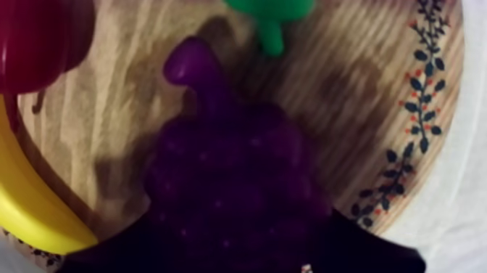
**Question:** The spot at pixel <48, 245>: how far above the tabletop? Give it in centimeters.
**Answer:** 3.0

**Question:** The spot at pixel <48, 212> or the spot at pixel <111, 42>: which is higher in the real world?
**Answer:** spot at pixel <48, 212>

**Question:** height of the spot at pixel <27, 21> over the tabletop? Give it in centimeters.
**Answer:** 3.5

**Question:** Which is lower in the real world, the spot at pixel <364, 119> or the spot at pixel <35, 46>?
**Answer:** spot at pixel <364, 119>

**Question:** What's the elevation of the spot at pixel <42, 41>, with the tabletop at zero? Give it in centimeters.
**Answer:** 3.0

